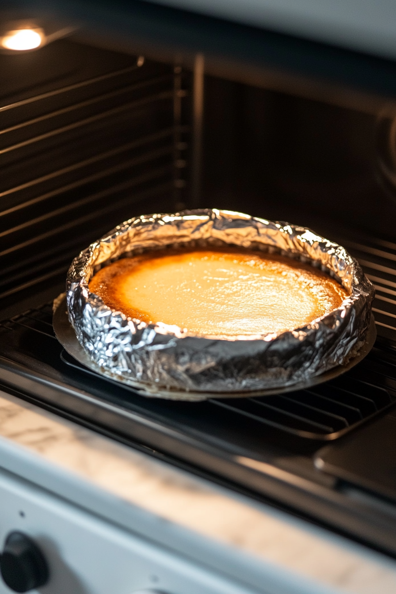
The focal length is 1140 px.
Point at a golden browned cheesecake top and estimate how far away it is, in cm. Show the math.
Pixel: (217, 290)
Opposite edges: (89, 285), (344, 298)
Size in pixels = sqrt((344 - 89)^2 + (298 - 285)^2) = 255 px
True size: about 23.2 cm
Depth = focal length * true size / size in pixels = 1140 * 23.2 / 255 = 103.7 cm
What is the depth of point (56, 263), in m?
1.14
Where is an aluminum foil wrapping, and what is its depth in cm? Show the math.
Pixel: (207, 354)
Opposite edges: (69, 309), (370, 311)
Size in pixels = sqrt((370 - 69)^2 + (311 - 309)^2) = 301 px
True size: about 24.6 cm
Depth = focal length * true size / size in pixels = 1140 * 24.6 / 301 = 93.2 cm
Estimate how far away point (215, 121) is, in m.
1.26
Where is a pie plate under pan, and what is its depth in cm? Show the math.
Pixel: (193, 397)
Opposite edges: (65, 349), (357, 363)
Size in pixels = sqrt((357 - 65)^2 + (363 - 349)^2) = 292 px
True size: about 24.2 cm
Depth = focal length * true size / size in pixels = 1140 * 24.2 / 292 = 94.5 cm
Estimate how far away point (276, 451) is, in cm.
85.5
